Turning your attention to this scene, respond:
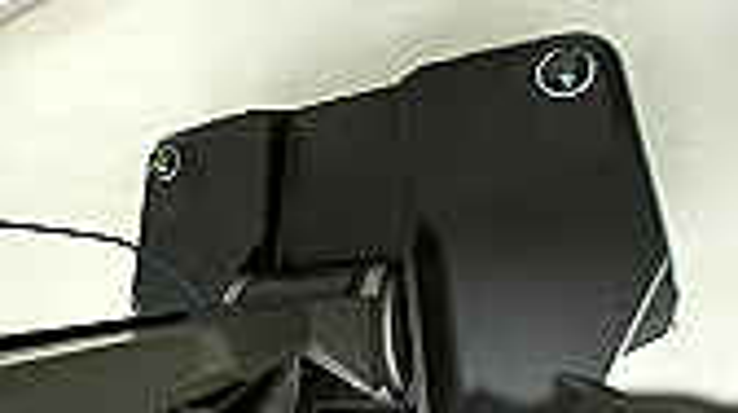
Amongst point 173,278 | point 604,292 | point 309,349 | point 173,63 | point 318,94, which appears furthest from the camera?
point 173,63

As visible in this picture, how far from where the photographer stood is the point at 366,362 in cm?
32.4

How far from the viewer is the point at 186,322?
8.22 inches

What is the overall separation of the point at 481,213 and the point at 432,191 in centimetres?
5.5

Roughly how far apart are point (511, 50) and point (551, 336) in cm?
29.7

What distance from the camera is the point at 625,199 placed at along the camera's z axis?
0.371m

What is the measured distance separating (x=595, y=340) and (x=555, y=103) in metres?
0.233

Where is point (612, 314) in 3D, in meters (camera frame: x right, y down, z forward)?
(0.220, 0.098, 0.356)

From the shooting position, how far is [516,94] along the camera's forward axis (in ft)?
1.380

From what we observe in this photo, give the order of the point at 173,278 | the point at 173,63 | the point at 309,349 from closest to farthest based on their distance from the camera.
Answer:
the point at 309,349 → the point at 173,278 → the point at 173,63

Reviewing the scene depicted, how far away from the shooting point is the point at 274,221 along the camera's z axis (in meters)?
0.520

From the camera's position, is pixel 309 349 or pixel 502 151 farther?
pixel 502 151

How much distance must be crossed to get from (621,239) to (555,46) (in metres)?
0.207

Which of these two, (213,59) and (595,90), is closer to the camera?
(595,90)

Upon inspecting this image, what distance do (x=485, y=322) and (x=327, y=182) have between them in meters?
0.265

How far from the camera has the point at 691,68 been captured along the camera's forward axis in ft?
1.976

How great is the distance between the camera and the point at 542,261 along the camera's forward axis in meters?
0.384

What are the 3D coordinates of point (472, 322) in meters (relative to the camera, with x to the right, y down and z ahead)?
(0.101, 0.114, 0.386)

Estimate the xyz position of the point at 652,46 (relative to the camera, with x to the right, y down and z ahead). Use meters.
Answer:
(0.449, -0.254, 0.626)

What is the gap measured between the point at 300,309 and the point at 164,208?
39.3cm

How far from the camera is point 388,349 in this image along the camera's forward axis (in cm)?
34.4

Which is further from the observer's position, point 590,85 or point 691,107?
point 691,107

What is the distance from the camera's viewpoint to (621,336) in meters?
0.350
